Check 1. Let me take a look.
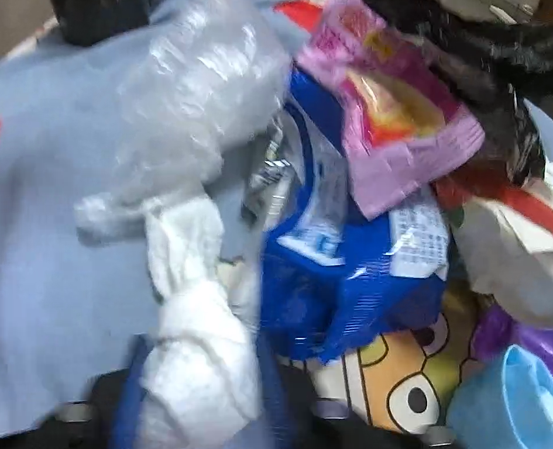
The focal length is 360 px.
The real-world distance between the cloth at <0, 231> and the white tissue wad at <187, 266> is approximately 10.6 centimeters.
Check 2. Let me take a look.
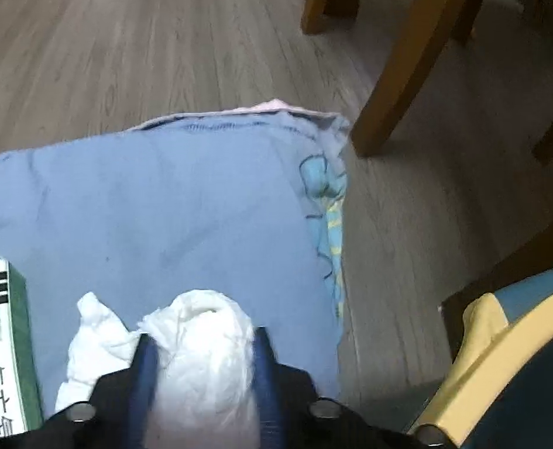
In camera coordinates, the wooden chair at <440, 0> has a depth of 26.1 centimeters.
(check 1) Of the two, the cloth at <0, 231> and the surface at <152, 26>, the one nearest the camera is the cloth at <0, 231>.
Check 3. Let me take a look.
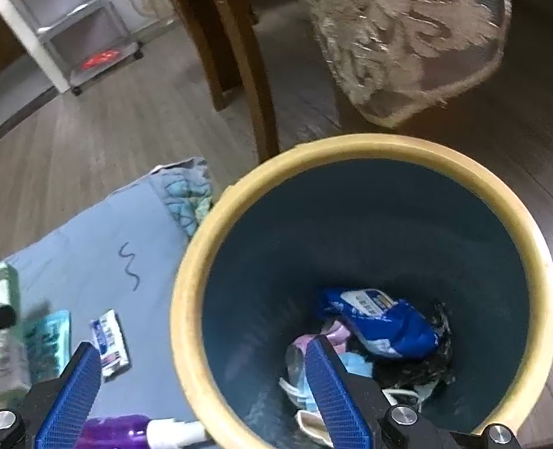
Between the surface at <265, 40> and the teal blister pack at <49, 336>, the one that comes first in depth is the teal blister pack at <49, 336>.
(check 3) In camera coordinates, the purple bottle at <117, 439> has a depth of 18.3 centimeters.
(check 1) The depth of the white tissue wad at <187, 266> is 13.3 centimeters.
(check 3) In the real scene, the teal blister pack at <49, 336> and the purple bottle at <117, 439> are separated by 14.2 centimeters, point to point.
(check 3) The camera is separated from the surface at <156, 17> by 80.6 centimeters.
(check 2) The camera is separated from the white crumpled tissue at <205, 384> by 9.6 centimeters.
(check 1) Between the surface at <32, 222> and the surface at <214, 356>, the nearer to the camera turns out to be the surface at <214, 356>.
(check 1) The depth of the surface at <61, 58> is 22.0 centimeters.
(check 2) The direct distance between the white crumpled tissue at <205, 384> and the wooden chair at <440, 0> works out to 35.2 centimeters.
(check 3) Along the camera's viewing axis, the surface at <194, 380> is 19.5 centimeters out.
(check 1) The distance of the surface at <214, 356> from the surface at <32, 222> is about 12.2 centimeters.
